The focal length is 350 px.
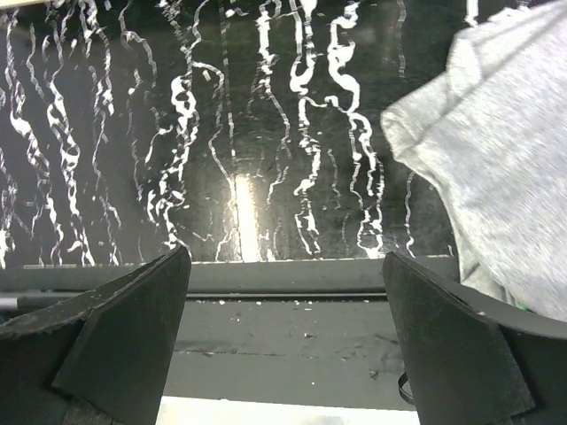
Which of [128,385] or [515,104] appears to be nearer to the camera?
[128,385]

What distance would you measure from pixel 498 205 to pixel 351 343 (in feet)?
0.626

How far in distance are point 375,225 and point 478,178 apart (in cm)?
10.0

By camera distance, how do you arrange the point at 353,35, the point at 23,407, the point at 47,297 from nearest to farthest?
the point at 23,407
the point at 353,35
the point at 47,297

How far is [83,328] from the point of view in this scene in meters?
0.075

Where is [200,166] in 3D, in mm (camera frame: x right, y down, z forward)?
(-93, -54, 373)

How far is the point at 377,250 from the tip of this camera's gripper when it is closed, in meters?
0.215

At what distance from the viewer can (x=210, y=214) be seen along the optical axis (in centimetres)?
37.7

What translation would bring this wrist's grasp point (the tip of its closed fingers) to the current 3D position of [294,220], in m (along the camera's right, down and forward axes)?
(0.009, -0.016, 0.208)

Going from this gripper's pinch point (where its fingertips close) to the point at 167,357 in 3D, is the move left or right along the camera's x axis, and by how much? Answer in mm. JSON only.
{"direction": "left", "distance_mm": 42}

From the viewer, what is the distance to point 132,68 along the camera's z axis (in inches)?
14.82

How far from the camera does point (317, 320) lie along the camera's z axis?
36.3cm

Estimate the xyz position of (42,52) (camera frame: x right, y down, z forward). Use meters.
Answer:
(-0.283, -0.190, 0.398)

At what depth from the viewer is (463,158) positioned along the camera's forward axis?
28.2 cm

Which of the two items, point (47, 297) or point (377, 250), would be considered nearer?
point (377, 250)

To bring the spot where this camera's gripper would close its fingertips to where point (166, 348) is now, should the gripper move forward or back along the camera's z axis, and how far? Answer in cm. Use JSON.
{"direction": "back", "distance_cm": 2.4}

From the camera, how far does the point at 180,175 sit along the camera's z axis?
379 millimetres

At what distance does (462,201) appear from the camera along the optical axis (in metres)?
0.283

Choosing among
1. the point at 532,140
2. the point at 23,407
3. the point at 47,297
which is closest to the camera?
the point at 23,407

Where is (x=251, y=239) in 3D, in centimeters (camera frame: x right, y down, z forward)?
(-3.8, 2.5, 37.0)

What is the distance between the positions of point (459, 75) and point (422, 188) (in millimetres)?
102

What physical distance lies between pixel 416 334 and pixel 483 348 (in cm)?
3.9

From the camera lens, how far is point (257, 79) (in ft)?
1.143

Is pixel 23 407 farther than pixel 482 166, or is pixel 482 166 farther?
pixel 482 166

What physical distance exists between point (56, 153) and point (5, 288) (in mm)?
203

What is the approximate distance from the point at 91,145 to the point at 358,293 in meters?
0.343

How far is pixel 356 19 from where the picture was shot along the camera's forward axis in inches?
12.67
